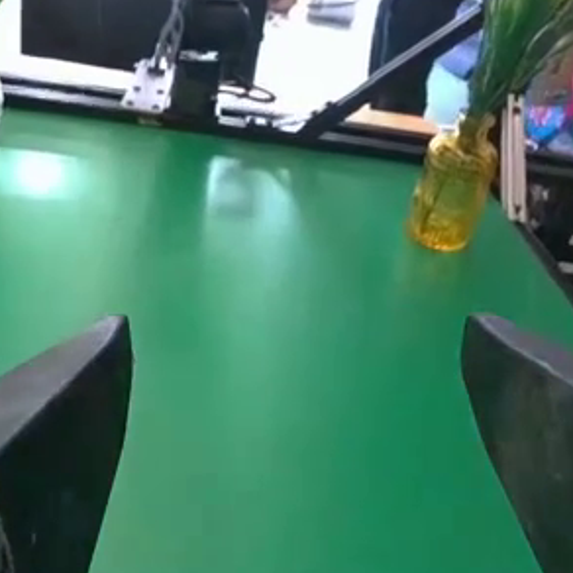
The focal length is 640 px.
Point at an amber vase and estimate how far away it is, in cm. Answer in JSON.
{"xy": [462, 157], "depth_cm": 58.3}
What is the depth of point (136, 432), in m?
0.37
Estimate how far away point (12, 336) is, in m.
0.42
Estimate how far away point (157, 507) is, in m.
0.33
